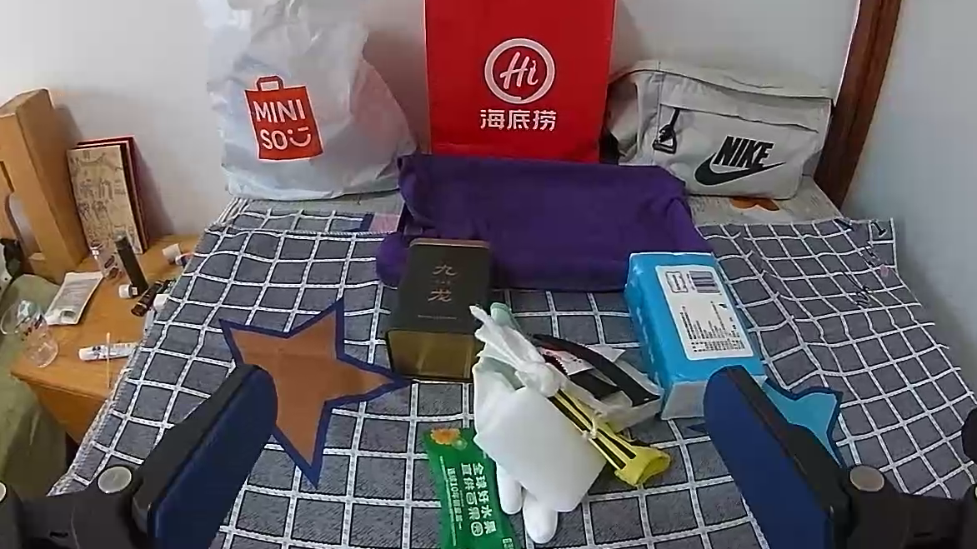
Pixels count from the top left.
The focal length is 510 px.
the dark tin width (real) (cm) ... 7
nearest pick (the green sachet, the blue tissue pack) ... green sachet
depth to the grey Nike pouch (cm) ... 64
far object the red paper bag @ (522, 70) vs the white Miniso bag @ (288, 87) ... red paper bag
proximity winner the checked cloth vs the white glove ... white glove
